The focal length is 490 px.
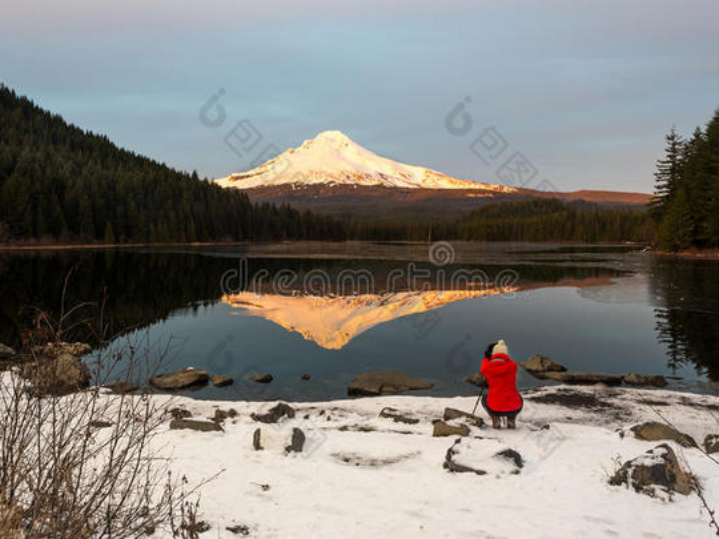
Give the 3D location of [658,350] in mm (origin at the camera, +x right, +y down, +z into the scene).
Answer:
(11731, 3195, 18782)

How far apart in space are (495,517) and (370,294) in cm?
2847

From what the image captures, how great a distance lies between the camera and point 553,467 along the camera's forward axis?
8.05 m

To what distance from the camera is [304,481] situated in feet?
25.1

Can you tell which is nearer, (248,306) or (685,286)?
(248,306)

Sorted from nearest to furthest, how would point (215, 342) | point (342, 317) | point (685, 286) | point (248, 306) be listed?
point (215, 342)
point (342, 317)
point (248, 306)
point (685, 286)

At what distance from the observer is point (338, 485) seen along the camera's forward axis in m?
7.51

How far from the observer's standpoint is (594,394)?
528 inches

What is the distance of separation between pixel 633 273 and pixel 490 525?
5145 centimetres

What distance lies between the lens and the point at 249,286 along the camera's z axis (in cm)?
4151

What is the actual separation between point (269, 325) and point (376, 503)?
1899 centimetres

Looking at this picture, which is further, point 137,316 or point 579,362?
point 137,316

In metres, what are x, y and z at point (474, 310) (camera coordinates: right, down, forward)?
(6.98, 2.51, 29.39)

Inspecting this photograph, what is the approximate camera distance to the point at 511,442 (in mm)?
9384

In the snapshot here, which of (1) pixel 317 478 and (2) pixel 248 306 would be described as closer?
(1) pixel 317 478

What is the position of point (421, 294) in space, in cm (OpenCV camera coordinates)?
(452, 186, 3555)

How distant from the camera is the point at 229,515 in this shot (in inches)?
254

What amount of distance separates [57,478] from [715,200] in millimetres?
81005

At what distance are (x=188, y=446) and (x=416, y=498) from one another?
4.47 meters

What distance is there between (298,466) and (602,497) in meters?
4.73

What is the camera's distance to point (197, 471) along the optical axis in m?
7.87

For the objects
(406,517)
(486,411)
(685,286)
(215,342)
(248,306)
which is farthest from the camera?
(685,286)

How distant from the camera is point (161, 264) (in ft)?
204
